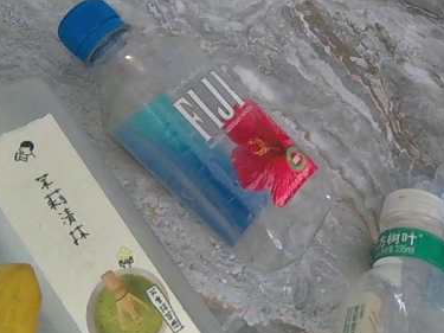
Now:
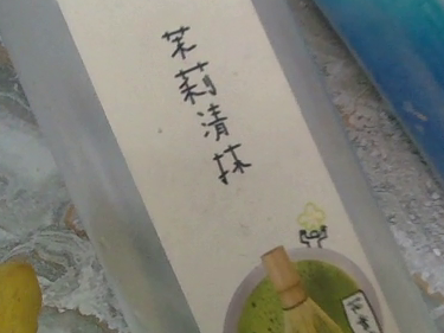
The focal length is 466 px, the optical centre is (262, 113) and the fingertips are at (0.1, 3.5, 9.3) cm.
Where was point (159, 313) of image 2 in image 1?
[50, 319]
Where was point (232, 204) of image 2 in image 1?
[82, 254]
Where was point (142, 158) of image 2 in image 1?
[32, 240]
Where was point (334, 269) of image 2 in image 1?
[139, 276]
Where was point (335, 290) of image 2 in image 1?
[142, 286]
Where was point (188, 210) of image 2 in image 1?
[60, 261]
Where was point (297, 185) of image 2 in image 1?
[115, 239]
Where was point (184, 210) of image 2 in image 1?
[58, 262]
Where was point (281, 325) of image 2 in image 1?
[115, 308]
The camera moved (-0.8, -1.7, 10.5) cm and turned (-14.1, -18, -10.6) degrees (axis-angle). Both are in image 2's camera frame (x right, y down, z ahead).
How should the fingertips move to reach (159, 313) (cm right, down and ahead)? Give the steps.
Same point in image 1: (50, 319)
Lens distortion: small
With the camera's turn undone = (50, 319) rotated by (14.1, 18, 10.6) degrees = (198, 158)
Parallax in y = 158 − 313 = -155 px
Pixels from centre = 158 − 113 = 45 px
Depth = (focal length × move down − pixels from centre × move ahead) ÷ parallax = (466 × (-1.7) − 45 × 10.5) ÷ (-155) = (-792.2 − 472.5) ÷ (-155) = -1264.7 ÷ (-155) = 8.2 cm
Right of the camera = (x − centre x) × depth ÷ focal length = (159 − 262) × 8.2 ÷ 466 = -1.8 cm
Down from the camera = (y − centre y) × depth ÷ focal length = (313 − 113) × 8.2 ÷ 466 = 3.5 cm
From the fingertips = (right, down, depth) − fingertips = (-1.8, 3.5, 8.2) − (0.1, 3.5, 9.3) = (-1.9, 0.0, -1.1) cm
Between the fingers? yes
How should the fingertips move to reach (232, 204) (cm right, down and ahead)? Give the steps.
Same point in image 1: (82, 254)
Lens distortion: small
With the camera's turn undone = (82, 254) rotated by (14.1, 18, 10.6) degrees = (230, 111)
Parallax in y = 111 − 204 = -93 px
Pixels from centre = 111 − 113 = -2 px
Depth = (focal length × move down − pixels from centre × move ahead) ÷ parallax = (466 × (-1.7) − (-2) × 10.5) ÷ (-93) = (-792.2 − (-21)) ÷ (-93) = -771.2 ÷ (-93) = 8.3 cm
Right of the camera = (x − centre x) × depth ÷ focal length = (232 − 262) × 8.3 ÷ 466 = -0.5 cm
Down from the camera = (y − centre y) × depth ÷ focal length = (204 − 113) × 8.3 ÷ 466 = 1.6 cm
From the fingertips = (right, down, depth) − fingertips = (-0.5, 1.6, 8.3) − (0.1, 3.5, 9.3) = (-0.6, -1.9, -1.0) cm
Between the fingers? no
